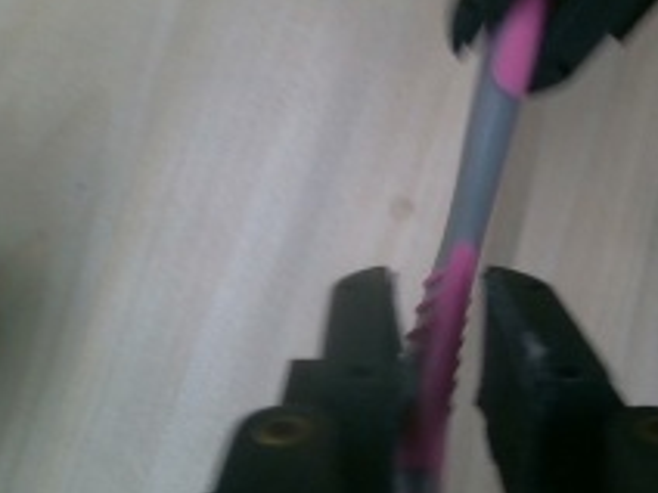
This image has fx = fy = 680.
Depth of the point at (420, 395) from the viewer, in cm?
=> 9.4 cm
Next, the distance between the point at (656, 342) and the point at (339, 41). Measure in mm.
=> 116 mm
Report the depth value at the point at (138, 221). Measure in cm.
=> 18.1 cm
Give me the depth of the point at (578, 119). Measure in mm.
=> 180 mm
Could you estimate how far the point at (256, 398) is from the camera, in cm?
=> 17.0 cm
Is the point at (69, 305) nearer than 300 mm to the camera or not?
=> yes
